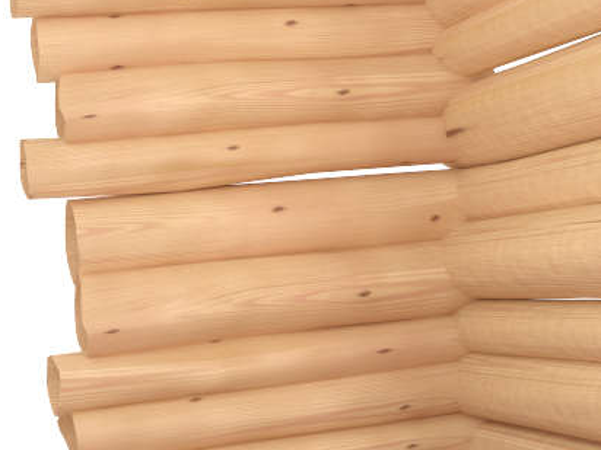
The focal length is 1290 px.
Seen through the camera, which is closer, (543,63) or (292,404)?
(543,63)

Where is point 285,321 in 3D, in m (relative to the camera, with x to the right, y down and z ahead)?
(-0.09, 0.54, 7.22)

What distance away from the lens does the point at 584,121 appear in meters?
6.23

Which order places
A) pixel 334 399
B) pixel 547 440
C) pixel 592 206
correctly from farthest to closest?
pixel 334 399 → pixel 547 440 → pixel 592 206

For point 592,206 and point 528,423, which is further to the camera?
point 528,423

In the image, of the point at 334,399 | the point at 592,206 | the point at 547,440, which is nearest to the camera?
the point at 592,206

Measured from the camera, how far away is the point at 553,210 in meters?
6.62

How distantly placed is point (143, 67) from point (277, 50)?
2.53 ft

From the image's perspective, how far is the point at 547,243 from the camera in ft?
20.7

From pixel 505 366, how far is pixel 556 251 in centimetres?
110

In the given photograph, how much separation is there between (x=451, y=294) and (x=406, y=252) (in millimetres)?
358

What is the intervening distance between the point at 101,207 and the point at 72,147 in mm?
360

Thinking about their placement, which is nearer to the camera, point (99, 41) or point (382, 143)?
point (99, 41)

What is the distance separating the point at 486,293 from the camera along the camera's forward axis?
7.20 metres

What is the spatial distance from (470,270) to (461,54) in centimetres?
122

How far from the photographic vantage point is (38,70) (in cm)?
692

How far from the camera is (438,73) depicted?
7537 mm

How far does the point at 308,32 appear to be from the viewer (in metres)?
7.36

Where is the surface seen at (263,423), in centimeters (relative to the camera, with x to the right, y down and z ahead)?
(-21, 111, 717)

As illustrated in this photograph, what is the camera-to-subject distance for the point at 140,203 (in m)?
7.12

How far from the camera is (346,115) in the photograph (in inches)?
293

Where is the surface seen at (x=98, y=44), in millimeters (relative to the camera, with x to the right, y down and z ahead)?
(-1083, -966, 6967)

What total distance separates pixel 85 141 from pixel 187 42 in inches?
30.8
